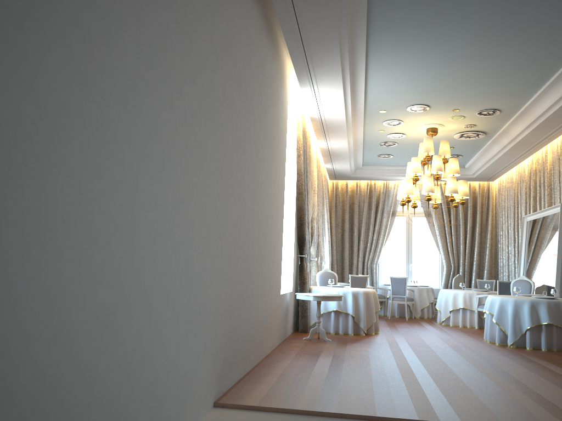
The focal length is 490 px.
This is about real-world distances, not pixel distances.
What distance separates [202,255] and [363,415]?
1.85 meters

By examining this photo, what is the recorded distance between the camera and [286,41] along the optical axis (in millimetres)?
6231

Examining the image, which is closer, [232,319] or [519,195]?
[232,319]

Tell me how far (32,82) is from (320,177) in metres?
11.0

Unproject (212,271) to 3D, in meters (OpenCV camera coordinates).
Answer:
(-0.57, 0.51, 4.05)

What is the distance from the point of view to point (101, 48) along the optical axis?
2264 millimetres

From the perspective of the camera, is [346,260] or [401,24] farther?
[346,260]

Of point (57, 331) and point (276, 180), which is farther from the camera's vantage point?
point (276, 180)

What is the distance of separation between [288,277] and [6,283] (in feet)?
24.5

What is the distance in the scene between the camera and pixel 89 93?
217cm

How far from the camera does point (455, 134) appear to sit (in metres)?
10.9

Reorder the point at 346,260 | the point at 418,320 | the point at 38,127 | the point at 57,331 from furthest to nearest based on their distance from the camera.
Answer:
the point at 346,260 → the point at 418,320 → the point at 57,331 → the point at 38,127

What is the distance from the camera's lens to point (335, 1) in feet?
17.3

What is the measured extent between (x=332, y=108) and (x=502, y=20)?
329 centimetres

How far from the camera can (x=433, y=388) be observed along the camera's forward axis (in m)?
4.98

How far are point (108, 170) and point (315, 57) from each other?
4901mm

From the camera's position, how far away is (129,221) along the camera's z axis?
258cm

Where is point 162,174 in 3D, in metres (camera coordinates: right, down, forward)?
(-0.73, -0.22, 3.00)

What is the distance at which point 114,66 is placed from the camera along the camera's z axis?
94.2 inches

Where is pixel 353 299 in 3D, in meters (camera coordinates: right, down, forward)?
(1.36, 1.66, 9.10)

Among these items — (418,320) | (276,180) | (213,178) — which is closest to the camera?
(213,178)

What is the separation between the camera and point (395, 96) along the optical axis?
871 cm

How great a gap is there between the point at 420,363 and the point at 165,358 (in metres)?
4.30
